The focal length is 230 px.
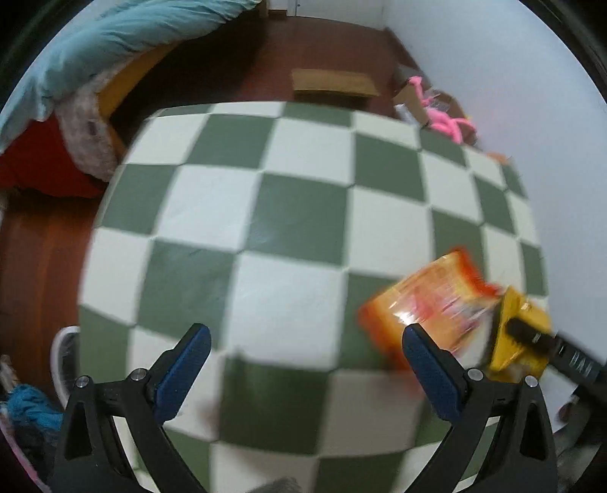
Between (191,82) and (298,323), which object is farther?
(191,82)

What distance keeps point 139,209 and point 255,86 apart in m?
0.973

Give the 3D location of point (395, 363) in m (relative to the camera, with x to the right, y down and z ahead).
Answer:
(0.073, 0.087, 0.165)

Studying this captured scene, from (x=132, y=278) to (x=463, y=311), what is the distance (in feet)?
0.900

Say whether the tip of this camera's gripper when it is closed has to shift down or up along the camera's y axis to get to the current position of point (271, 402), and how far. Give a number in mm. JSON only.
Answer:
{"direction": "down", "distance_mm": 73}

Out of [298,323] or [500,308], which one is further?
[500,308]

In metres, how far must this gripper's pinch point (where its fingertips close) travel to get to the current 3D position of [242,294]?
0.059

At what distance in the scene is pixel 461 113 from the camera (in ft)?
2.187

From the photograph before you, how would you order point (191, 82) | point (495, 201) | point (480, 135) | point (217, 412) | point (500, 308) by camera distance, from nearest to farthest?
point (217, 412), point (500, 308), point (495, 201), point (480, 135), point (191, 82)

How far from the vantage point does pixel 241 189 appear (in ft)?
0.624

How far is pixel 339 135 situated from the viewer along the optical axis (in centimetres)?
22.3

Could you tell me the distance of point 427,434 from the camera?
146 millimetres

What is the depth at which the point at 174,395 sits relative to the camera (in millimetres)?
66

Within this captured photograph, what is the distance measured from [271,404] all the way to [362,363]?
0.249ft

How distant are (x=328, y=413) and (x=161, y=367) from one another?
133 millimetres

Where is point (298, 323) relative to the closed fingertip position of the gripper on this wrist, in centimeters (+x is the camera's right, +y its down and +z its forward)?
(-0.5, 1.4, 3.5)

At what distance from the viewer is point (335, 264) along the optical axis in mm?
182

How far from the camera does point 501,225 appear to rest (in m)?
0.224

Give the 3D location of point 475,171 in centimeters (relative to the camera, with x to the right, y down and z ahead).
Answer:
(23.7, -11.8, 24.4)

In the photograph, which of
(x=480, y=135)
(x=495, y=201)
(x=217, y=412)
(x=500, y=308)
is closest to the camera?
(x=217, y=412)

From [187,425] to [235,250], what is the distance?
15.0 cm

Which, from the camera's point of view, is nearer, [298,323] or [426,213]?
[298,323]

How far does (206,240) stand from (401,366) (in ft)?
0.618

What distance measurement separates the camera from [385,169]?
0.217m

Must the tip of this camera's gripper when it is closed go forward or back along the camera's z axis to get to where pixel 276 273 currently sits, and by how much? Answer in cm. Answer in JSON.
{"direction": "forward", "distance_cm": 4.3}

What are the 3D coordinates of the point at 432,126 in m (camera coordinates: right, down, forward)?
(0.428, -0.438, 0.610)

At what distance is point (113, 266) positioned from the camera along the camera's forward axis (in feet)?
0.510
